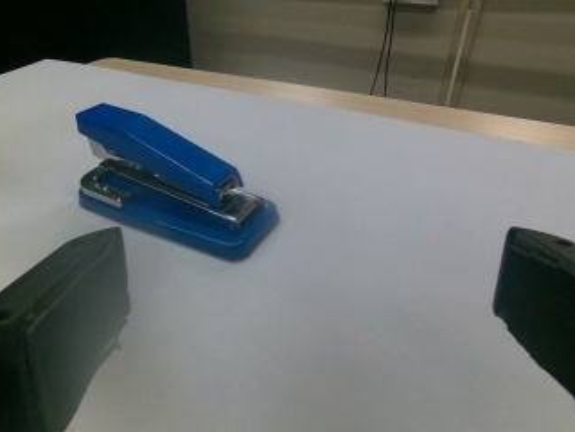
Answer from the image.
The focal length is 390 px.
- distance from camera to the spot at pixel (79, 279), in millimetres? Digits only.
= 70
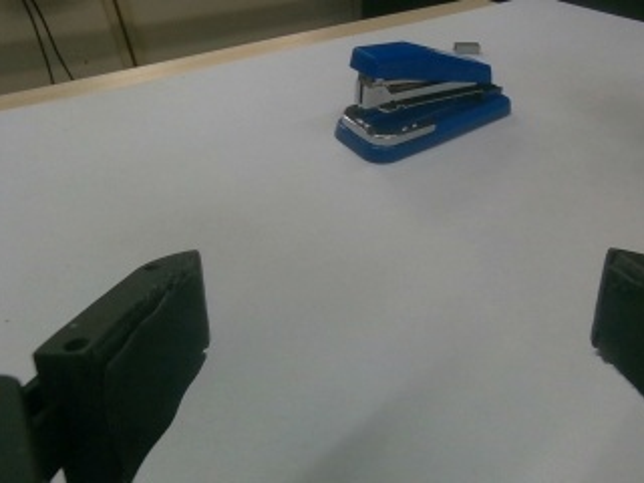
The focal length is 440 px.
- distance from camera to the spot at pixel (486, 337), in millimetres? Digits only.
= 177
